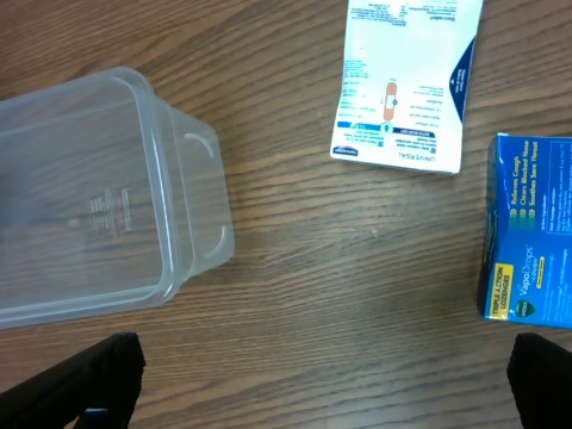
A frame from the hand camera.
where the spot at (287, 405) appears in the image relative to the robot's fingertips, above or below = below
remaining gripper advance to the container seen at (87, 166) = 24.8 centimeters
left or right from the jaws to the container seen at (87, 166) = left
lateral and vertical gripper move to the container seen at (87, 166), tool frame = left 20.5 centimeters and down 3.1 centimeters
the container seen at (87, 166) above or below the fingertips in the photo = above
